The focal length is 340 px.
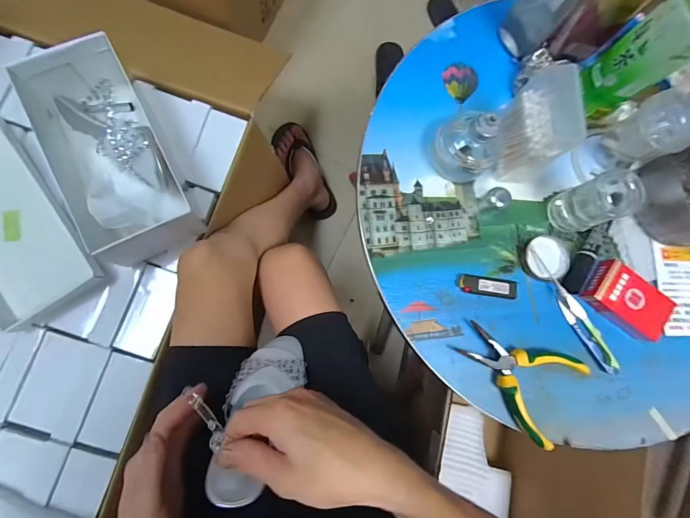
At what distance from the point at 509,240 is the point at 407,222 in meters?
0.128

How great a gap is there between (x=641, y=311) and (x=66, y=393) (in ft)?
2.664

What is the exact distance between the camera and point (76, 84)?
51.7 cm

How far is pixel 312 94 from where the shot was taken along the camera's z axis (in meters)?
1.170

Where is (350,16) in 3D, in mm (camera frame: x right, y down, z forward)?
(15, -754, 1093)

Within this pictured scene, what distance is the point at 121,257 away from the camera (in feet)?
1.686

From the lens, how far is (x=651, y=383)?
0.416 m

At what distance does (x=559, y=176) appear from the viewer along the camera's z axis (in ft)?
1.489

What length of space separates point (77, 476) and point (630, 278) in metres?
0.803

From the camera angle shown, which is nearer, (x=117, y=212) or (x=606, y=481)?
(x=117, y=212)

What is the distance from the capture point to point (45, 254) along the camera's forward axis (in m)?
0.573

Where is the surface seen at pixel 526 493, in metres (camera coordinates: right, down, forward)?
(0.395, 0.512, 0.749)

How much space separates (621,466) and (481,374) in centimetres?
42.1

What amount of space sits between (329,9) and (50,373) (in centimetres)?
116.1

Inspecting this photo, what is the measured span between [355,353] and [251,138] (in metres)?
0.411

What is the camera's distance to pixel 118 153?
0.464 metres

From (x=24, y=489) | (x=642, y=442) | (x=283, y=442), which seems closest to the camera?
(x=283, y=442)

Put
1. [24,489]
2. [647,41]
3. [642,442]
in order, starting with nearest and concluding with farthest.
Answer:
[647,41] → [642,442] → [24,489]

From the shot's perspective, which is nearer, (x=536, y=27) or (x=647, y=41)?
(x=647, y=41)

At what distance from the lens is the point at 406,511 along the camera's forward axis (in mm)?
247

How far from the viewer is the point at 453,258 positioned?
0.410m

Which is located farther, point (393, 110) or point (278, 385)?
point (393, 110)

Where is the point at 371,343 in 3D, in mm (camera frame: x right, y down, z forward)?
(64, 215, 865)
